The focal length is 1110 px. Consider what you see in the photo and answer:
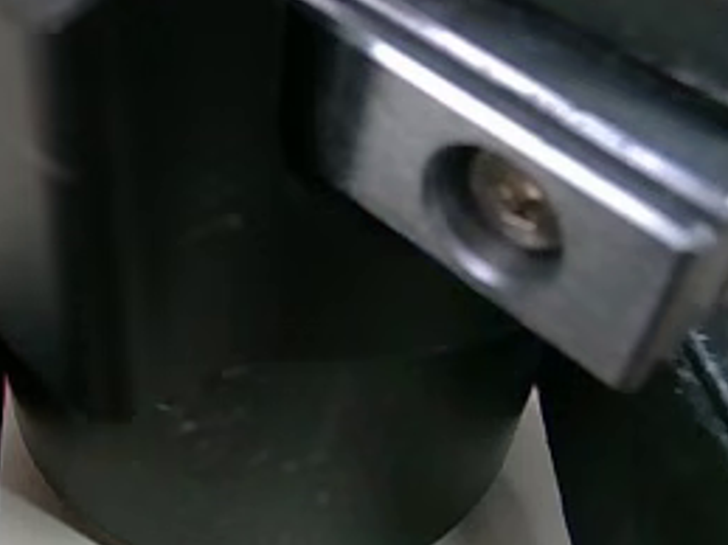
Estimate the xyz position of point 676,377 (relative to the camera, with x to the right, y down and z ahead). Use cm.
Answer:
(1.9, 0.6, 7.3)

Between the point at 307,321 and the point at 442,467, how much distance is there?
2.3 cm

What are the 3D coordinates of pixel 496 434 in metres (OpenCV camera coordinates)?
(0.009, 0.012, 0.087)

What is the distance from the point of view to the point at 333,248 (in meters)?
0.062

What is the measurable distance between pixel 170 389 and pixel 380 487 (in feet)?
0.073

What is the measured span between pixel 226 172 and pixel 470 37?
1.4cm

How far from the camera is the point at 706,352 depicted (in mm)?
73

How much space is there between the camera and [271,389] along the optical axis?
0.072 metres

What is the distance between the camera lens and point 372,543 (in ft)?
0.291

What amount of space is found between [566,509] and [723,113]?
0.145 feet

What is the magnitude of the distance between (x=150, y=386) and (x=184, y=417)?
0.035 ft

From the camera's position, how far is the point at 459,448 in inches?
3.28

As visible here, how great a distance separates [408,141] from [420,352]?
23 mm

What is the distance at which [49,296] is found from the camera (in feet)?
0.189

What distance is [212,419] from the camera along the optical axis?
0.074 m

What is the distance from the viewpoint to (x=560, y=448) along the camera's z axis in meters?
0.088

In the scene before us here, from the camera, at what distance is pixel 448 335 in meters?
0.073

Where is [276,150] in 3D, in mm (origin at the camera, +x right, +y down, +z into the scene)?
(-5, -6, 57)
